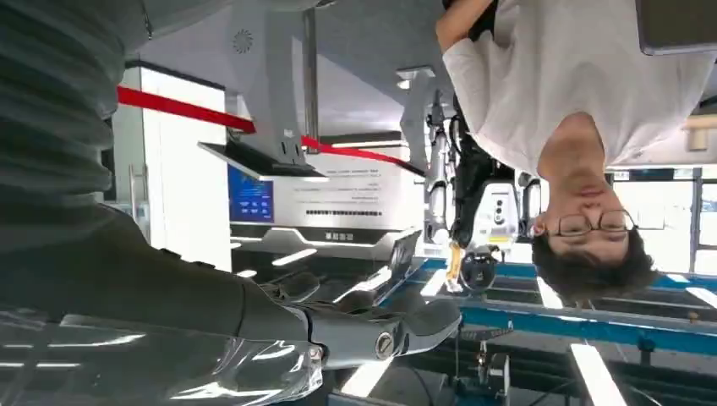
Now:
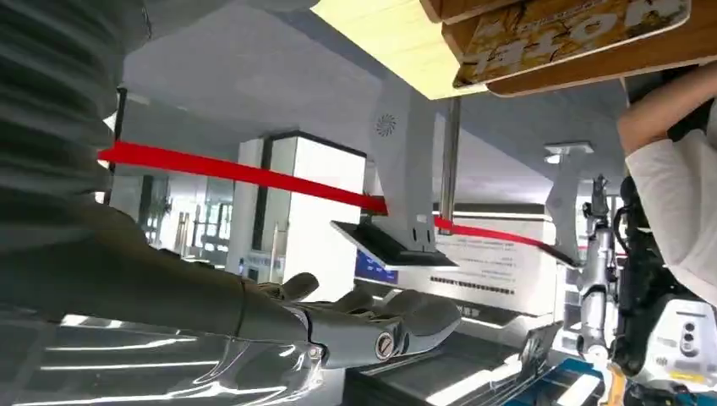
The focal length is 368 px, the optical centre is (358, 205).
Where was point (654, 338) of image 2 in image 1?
[477, 216]
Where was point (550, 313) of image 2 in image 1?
[412, 226]
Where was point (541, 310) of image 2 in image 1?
[405, 226]
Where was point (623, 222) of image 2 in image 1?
[456, 130]
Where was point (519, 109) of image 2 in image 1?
[371, 33]
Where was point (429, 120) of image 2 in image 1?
[286, 37]
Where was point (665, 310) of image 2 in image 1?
[484, 193]
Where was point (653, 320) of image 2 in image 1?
[477, 203]
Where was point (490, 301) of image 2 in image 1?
[362, 224]
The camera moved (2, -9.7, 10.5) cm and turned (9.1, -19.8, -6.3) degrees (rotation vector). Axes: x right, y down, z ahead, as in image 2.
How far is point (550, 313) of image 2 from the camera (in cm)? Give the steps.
Match in image 1: (412, 226)
Lens distortion: small
With the camera's turn undone = (412, 226) rotated by (-9.1, 19.8, 6.3) degrees = (551, 307)
Shift in y = 307 - 313 = -6 px, too small to triangulate
Depth by eye ≈ 620.2 cm
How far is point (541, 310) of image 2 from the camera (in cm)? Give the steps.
Match in image 1: (405, 226)
Lens distortion: small
With the camera's turn undone = (405, 226) rotated by (-9.1, 19.8, 6.3) degrees = (543, 306)
Shift in y = 306 - 310 = -4 px, too small to triangulate
Depth by eye ≈ 631.0 cm
